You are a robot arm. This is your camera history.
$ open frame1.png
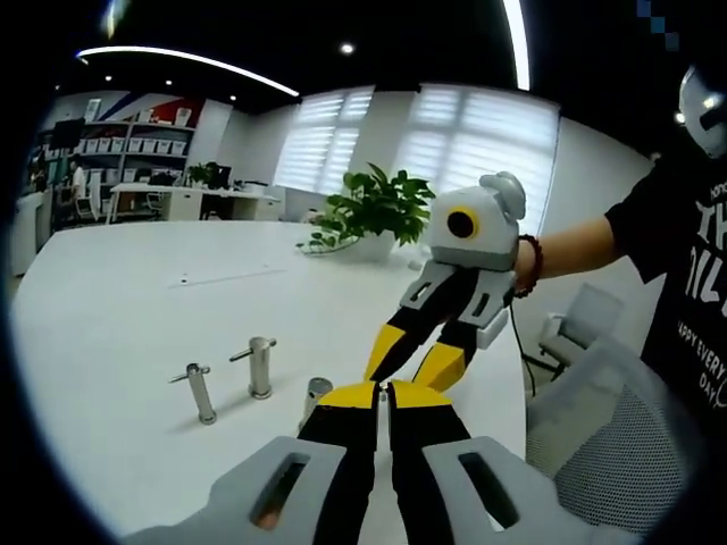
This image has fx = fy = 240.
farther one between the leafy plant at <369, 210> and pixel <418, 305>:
the leafy plant at <369, 210>
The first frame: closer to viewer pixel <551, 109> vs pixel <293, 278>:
pixel <293, 278>
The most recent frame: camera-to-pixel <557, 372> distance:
53.4 inches
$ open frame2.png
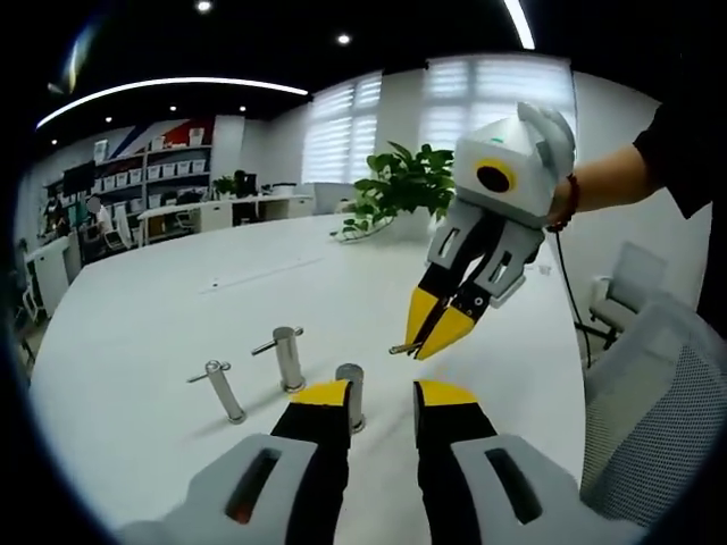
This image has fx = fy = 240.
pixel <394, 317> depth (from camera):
13.9 inches
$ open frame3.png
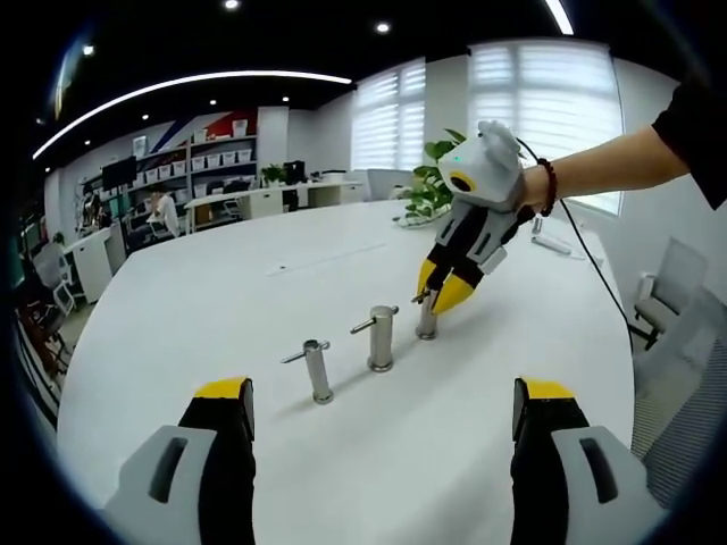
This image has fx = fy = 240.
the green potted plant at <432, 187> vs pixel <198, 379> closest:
pixel <198, 379>
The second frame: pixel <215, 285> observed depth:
15.2 inches
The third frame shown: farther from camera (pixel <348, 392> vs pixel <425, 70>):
pixel <425, 70>
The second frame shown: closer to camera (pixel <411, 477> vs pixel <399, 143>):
pixel <411, 477>
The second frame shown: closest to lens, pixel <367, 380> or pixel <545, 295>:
pixel <367, 380>
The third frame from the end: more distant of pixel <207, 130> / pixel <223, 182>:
pixel <207, 130>
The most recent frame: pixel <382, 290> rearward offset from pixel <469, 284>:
5.9 inches
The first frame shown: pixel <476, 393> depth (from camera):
11.8 inches
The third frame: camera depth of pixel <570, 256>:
23.8 inches
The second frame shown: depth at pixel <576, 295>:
71.2 inches
